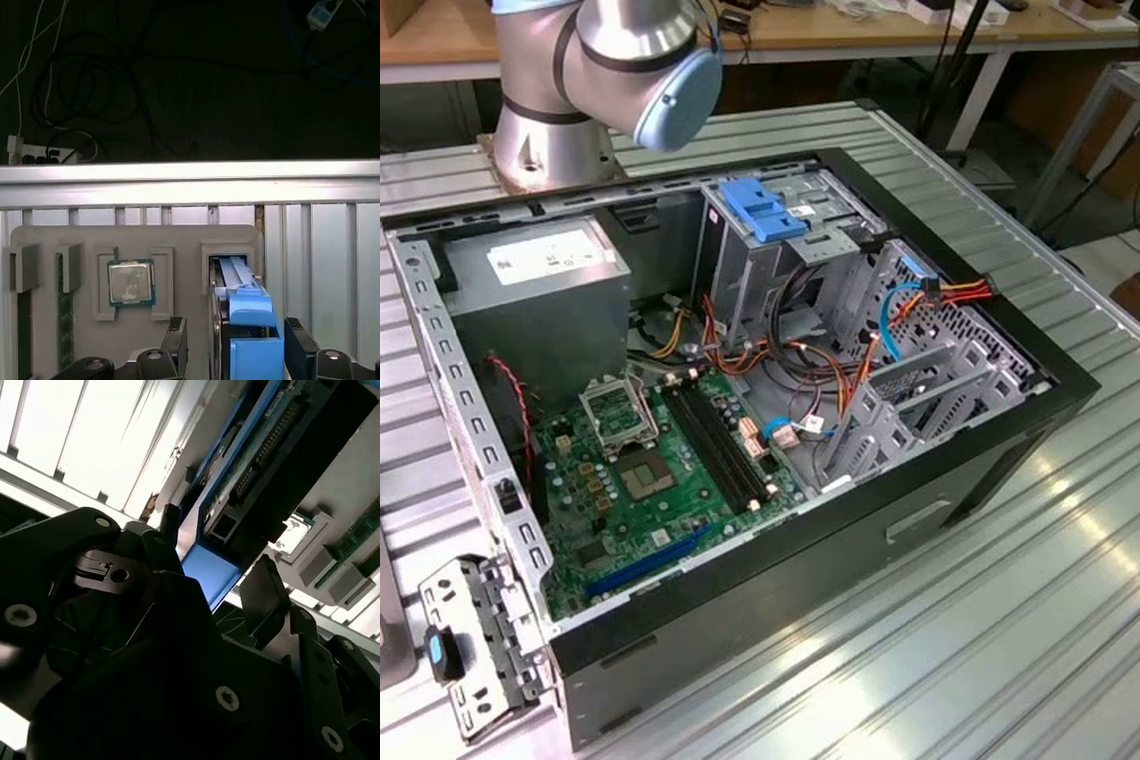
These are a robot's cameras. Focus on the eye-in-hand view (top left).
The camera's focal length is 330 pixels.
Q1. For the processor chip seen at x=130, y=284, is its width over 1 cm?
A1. Yes

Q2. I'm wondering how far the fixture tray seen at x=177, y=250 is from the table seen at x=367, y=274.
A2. About 16.7 cm, straight-line.

